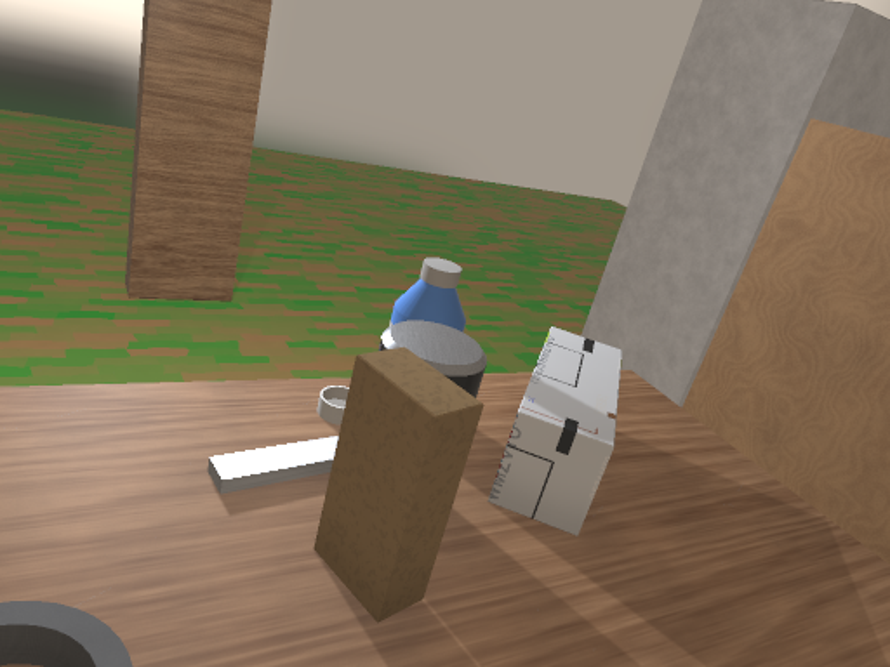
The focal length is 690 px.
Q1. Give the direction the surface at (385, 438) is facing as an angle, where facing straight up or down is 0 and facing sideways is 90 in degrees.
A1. 90°.

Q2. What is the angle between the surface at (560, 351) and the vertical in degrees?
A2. 90°.

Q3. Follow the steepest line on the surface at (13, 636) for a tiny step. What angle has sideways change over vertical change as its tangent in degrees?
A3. 0°.

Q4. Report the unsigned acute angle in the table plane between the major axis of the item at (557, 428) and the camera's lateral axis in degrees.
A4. 74°.

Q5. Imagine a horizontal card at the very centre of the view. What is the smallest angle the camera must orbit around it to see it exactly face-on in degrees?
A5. 67°.

